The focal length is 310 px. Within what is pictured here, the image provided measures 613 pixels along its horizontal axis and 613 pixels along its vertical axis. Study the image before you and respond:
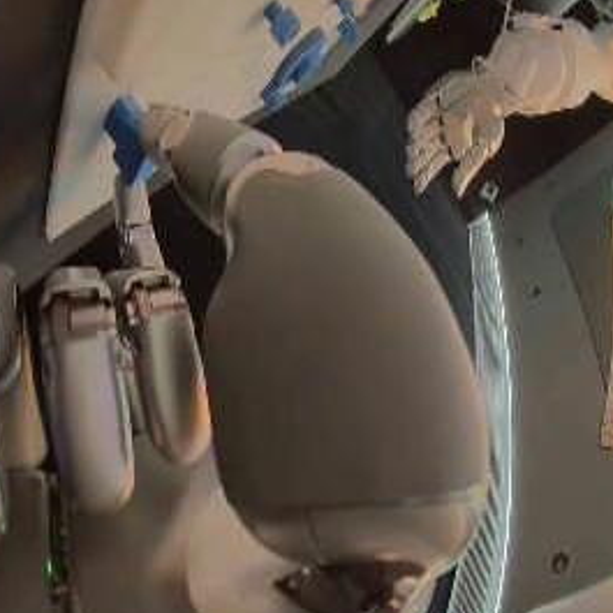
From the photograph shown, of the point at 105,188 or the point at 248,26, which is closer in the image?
the point at 248,26

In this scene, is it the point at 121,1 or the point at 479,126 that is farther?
the point at 479,126

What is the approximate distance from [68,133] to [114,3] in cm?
5.2

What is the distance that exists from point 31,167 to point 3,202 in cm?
1.8

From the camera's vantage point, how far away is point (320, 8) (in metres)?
0.20

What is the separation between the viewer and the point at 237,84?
19.5 cm

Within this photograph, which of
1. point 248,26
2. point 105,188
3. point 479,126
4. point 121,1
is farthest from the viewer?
point 479,126

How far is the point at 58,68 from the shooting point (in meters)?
0.06

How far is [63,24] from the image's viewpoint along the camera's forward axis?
5.1 centimetres

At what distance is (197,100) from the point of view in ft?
0.53

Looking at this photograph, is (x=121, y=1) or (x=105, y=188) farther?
(x=105, y=188)

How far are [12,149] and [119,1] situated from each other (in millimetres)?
61

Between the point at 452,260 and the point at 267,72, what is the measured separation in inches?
78.37

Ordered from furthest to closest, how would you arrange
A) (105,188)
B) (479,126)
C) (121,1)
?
(479,126), (105,188), (121,1)

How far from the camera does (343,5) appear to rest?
207mm

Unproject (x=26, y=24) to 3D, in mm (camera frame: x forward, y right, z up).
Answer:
(41, -67, 56)

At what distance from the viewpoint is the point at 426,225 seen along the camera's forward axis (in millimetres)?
1765

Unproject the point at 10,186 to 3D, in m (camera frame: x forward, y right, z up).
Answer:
(0.078, -0.112, 0.034)

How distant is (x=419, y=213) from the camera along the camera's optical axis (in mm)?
1729

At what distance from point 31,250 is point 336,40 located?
16.49 inches

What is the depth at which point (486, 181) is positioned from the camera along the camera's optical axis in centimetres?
252.1

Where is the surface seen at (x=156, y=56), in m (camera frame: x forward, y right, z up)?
(0.072, -0.043, 0.060)

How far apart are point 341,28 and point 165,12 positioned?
0.31 metres
